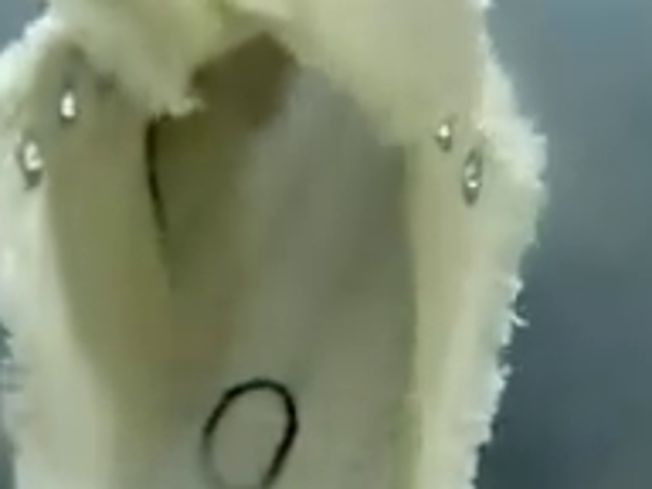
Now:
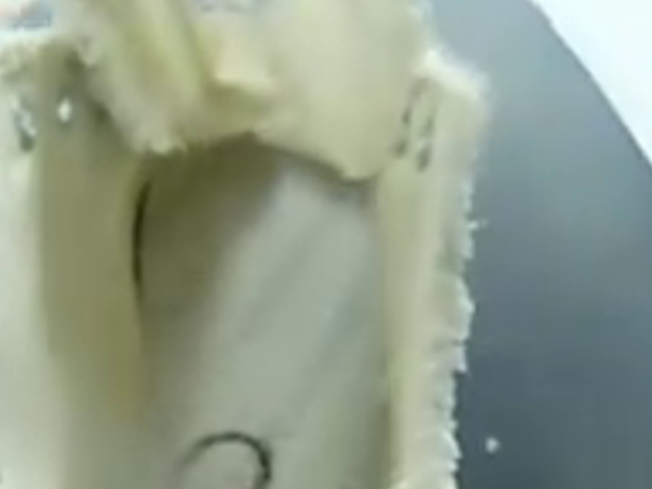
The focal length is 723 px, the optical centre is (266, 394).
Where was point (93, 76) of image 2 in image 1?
[97, 59]
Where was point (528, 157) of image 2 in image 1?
[557, 10]
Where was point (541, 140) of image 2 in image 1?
out of view
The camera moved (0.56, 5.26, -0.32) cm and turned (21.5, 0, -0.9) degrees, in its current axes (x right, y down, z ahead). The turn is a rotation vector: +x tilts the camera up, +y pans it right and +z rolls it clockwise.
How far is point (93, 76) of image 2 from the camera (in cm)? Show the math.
In image 1: (97, 59)
Lens distortion: too large to triangulate
Depth ≈ 13.8 cm
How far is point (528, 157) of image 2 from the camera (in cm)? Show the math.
In image 1: (557, 10)
Lens distortion: too large to triangulate
Depth ≈ 30.2 cm
